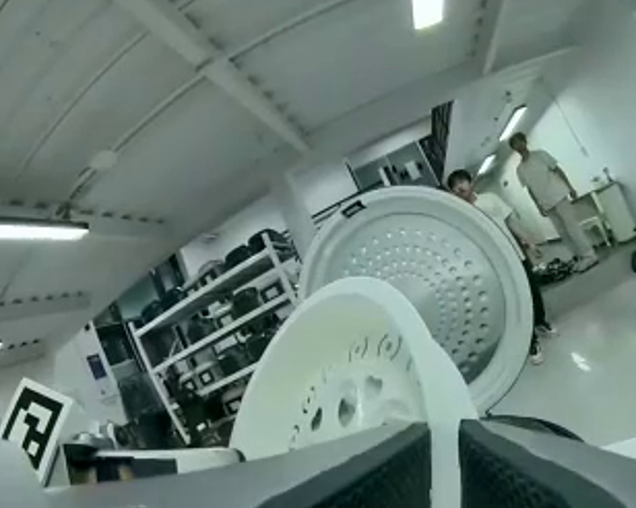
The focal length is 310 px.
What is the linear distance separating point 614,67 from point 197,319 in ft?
17.03

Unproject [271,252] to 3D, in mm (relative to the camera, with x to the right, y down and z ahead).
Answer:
(-412, -9, 2927)

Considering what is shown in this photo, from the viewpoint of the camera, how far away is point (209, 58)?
1.78 metres

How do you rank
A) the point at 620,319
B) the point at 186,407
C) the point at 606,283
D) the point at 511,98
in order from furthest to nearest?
the point at 511,98
the point at 186,407
the point at 606,283
the point at 620,319

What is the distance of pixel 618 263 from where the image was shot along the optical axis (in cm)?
215.8

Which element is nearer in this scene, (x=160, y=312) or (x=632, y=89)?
(x=632, y=89)

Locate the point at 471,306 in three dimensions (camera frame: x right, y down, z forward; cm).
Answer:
(15.1, 5.4, 28.5)

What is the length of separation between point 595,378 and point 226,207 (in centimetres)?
379.0

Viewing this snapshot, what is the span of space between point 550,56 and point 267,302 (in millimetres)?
3920

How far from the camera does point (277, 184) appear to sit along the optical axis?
347.3 centimetres

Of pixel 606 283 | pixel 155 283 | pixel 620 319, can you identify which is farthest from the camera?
pixel 155 283

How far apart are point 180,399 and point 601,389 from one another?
144.60 inches

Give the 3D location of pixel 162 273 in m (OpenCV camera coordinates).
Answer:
(-2.274, 0.262, 4.729)

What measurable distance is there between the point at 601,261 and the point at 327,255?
3.52m

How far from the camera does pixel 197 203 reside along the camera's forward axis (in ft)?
12.53

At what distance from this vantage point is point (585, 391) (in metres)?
1.27

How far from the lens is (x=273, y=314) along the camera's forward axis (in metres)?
3.19

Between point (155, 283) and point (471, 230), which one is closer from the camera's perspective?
point (471, 230)

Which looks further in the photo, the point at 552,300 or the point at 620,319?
the point at 552,300

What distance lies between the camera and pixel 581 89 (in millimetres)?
2474

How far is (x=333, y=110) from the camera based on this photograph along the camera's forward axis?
10.155 ft

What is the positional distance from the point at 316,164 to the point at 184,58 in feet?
5.65

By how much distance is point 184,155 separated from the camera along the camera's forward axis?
289.5 cm
